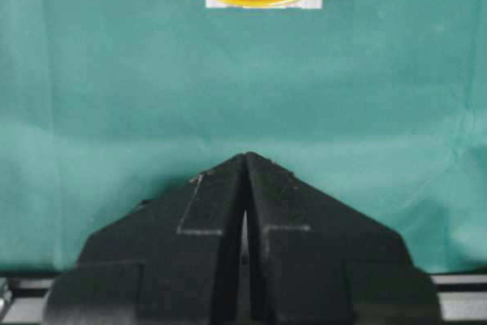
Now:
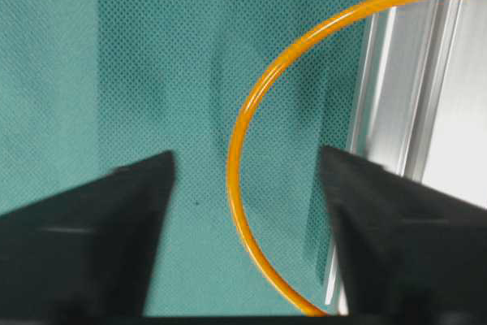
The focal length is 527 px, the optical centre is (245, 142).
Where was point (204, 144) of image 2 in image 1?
out of view
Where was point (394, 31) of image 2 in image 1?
out of view
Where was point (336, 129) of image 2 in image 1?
out of view
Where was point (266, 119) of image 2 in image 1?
out of view
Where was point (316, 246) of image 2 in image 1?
out of view
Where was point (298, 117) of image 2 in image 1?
out of view
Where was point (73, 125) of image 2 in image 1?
out of view
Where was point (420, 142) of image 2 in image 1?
out of view
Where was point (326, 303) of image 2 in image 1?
out of view
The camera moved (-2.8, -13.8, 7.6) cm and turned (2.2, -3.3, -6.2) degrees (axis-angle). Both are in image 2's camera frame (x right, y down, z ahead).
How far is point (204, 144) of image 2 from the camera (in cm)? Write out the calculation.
Match in image 1: out of view, so can't triangulate
Depth: about 19.5 cm
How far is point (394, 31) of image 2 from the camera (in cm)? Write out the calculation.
Match in image 1: out of view, so can't triangulate
Depth: about 15.6 cm
